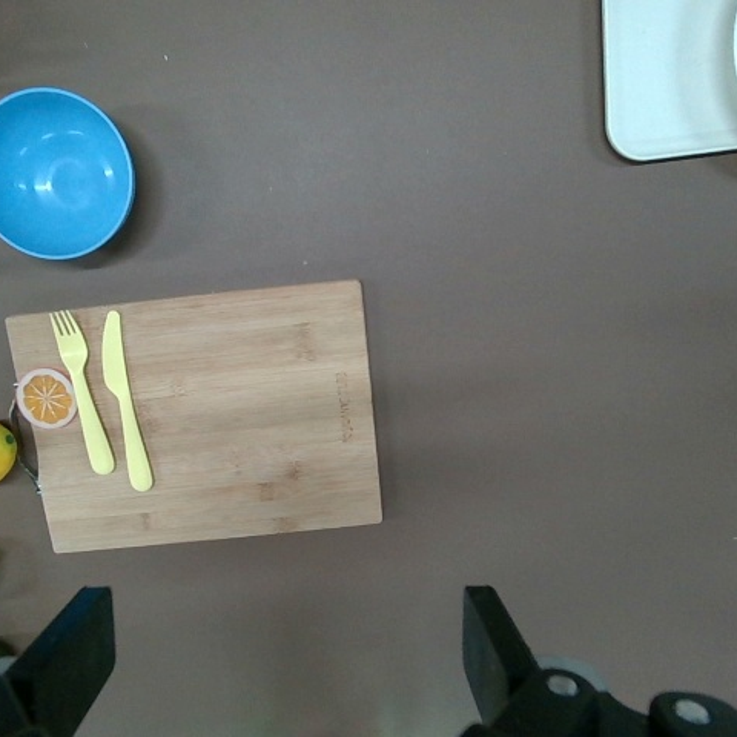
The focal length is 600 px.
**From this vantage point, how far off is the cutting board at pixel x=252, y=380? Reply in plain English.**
Roughly 21.9 inches.

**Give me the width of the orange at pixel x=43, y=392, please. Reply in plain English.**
2.1 inches or so.

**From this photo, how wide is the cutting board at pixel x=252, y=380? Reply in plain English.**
Close to 12.6 inches.

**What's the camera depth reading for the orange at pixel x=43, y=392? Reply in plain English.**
The camera is 21.8 inches from the orange at pixel x=43, y=392.

